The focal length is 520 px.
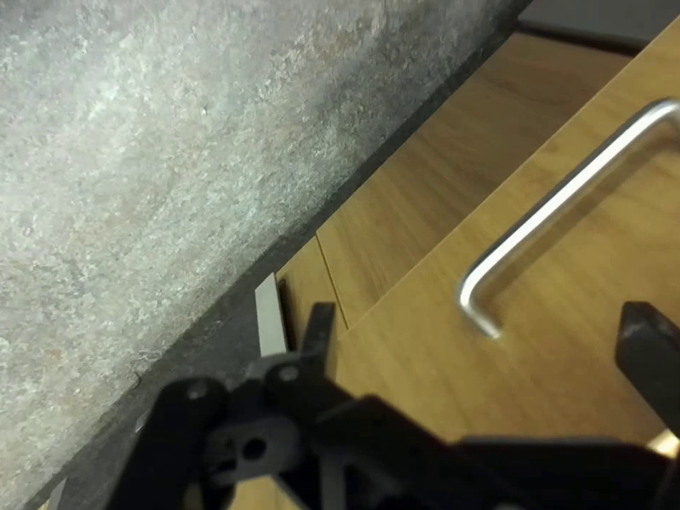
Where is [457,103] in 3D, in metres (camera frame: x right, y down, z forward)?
(0.190, -0.245, 0.838)

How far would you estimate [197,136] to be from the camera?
962 mm

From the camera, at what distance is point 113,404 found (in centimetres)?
118.8

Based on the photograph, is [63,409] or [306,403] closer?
[306,403]

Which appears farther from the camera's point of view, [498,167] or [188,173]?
[188,173]

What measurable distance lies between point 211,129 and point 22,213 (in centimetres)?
36.3

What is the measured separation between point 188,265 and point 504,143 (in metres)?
0.69

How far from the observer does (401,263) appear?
2.199 ft

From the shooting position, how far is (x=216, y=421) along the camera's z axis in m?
0.10

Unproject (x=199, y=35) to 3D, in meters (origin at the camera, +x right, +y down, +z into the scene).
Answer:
(-0.231, -0.363, 0.881)

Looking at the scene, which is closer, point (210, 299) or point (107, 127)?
point (107, 127)

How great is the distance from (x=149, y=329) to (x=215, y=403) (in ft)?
3.59

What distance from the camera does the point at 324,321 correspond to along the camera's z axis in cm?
14.1

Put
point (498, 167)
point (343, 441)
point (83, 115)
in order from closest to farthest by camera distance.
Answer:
point (343, 441), point (498, 167), point (83, 115)

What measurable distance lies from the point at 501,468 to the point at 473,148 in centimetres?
66.8

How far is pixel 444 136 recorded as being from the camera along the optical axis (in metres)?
0.80

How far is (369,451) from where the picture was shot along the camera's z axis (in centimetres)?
8.5

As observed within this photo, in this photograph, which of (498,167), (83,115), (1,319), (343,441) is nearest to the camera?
(343,441)

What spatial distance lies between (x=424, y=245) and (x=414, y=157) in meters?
0.23

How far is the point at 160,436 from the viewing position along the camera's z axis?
97mm

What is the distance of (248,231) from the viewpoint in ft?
3.52

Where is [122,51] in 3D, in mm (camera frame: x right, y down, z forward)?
(-350, -329, 871)

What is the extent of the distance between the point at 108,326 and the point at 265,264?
0.34 metres
